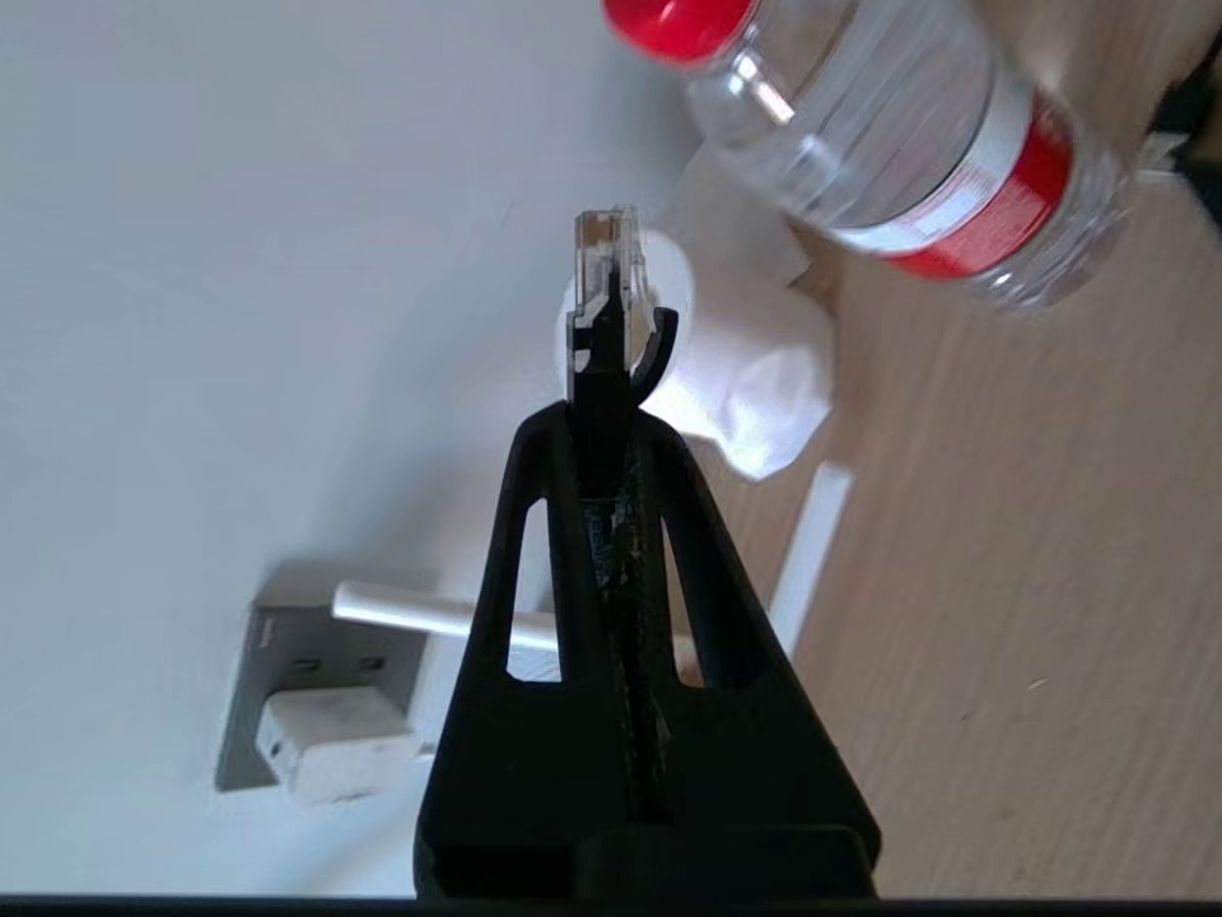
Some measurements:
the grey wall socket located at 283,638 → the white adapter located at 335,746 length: 57 mm
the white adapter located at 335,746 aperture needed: 52 mm
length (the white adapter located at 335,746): 75 mm
